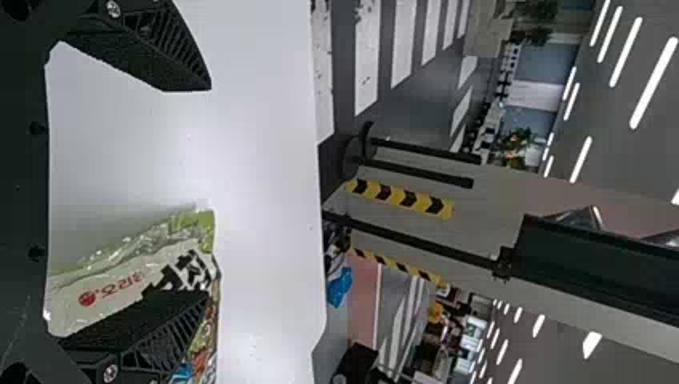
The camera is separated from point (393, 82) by 3.057 m.
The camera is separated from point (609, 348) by 4.170 m.
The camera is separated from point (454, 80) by 5.765 m.
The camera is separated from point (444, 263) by 2.569 m.
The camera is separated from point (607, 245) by 1.367 m.
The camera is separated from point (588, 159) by 7.059 m.
